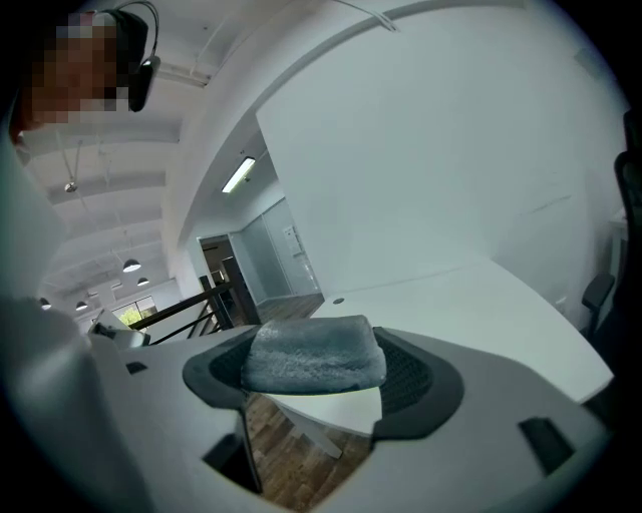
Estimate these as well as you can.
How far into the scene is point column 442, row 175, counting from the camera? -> Approx. 461 mm
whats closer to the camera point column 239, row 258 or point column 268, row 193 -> Point column 268, row 193
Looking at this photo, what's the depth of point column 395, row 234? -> Approx. 622 mm
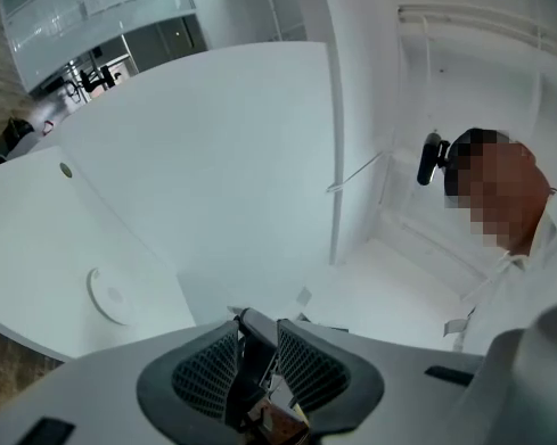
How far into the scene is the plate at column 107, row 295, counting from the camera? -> Approx. 259 mm
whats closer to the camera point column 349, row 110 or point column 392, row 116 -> Point column 349, row 110
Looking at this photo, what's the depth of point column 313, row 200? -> Approx. 1352 mm
